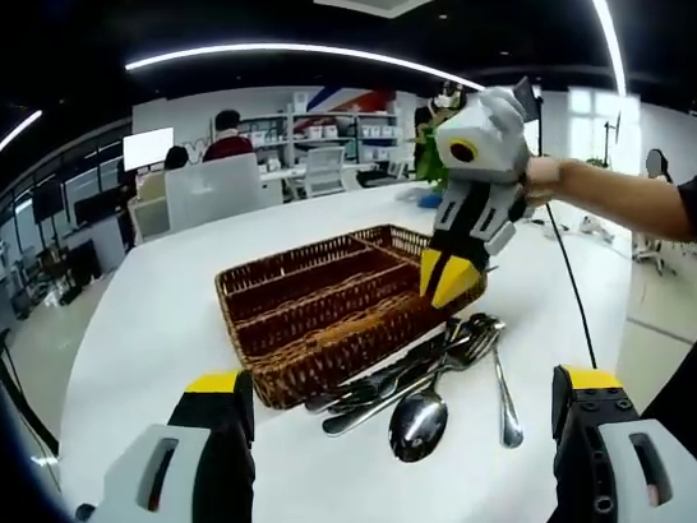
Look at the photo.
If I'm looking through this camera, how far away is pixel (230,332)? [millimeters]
~260 millimeters.
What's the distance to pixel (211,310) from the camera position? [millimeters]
~392 millimeters.
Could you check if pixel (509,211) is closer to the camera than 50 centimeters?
Yes.
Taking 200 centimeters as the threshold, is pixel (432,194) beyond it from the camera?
No.
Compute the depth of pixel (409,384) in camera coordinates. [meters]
~0.232 meters.
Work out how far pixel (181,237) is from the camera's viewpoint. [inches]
~32.9 inches.
